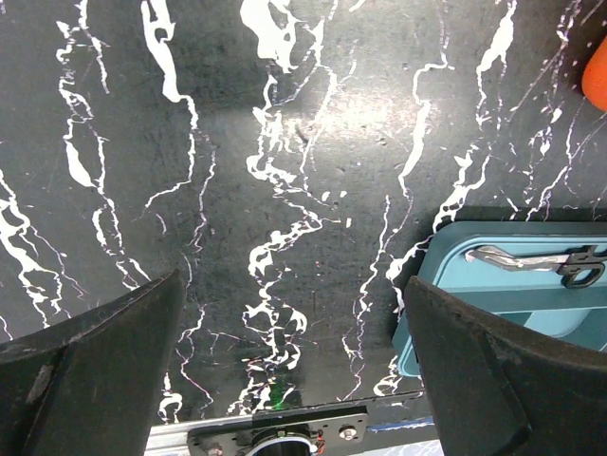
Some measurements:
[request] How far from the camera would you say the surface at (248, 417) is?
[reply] around 40.0 centimeters
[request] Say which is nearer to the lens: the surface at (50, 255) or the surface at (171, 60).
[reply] the surface at (171, 60)
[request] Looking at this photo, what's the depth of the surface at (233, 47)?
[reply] around 18.3 centimeters
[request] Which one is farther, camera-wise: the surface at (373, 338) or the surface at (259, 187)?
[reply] the surface at (373, 338)
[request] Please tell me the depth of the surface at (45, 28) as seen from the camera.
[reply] around 16.7 centimeters
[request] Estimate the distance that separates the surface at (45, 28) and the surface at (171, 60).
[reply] around 5.5 centimeters
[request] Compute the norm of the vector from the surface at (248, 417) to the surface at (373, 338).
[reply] around 17.1 centimeters
